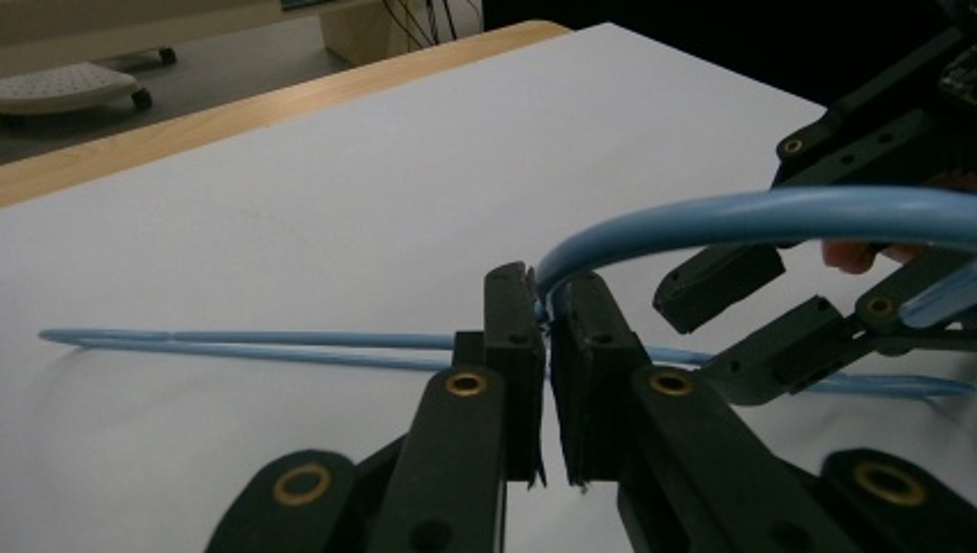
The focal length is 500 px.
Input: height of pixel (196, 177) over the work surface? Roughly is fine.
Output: about 0 mm
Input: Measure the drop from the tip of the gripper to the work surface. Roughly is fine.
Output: about 107 mm
